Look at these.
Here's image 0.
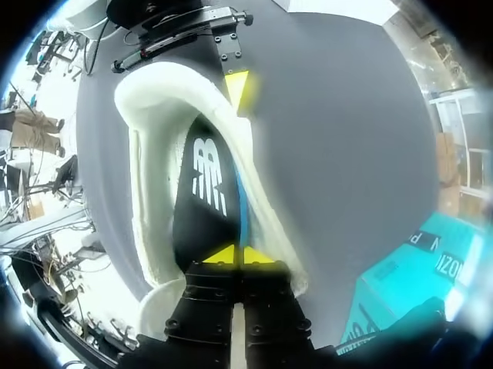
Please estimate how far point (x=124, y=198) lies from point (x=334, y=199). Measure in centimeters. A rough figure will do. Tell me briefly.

Looks like 26 cm.

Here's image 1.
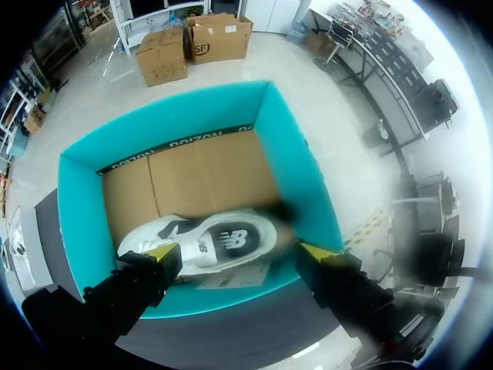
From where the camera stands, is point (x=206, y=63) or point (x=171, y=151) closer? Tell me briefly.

Should be point (x=171, y=151).

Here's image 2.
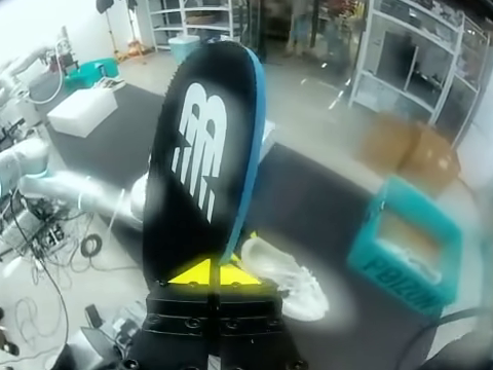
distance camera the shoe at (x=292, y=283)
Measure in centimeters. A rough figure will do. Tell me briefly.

Depth: 47 cm.

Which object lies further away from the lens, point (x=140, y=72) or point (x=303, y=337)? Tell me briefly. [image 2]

Point (x=140, y=72) is farther.

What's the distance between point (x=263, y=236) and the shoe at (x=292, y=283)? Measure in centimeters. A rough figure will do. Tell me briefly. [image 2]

Around 19 cm, point to point.

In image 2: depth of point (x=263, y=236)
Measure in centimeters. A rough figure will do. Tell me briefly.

Looks like 64 cm.

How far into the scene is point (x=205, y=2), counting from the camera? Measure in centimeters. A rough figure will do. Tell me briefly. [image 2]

About 306 cm from the camera.

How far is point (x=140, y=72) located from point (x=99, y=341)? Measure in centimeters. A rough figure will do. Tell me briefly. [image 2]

~410 cm

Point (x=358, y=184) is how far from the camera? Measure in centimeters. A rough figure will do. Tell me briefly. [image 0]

Point (x=358, y=184) sits about 16 cm away.

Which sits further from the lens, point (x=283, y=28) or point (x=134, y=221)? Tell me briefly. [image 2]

Point (x=283, y=28) is further away.

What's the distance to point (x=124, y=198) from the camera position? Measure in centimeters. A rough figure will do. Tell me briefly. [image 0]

Its depth is about 17 cm.

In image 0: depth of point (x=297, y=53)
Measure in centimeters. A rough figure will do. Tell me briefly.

14 cm, roughly.

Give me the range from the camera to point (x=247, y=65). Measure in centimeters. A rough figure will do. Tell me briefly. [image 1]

Somewhere near 143 cm.

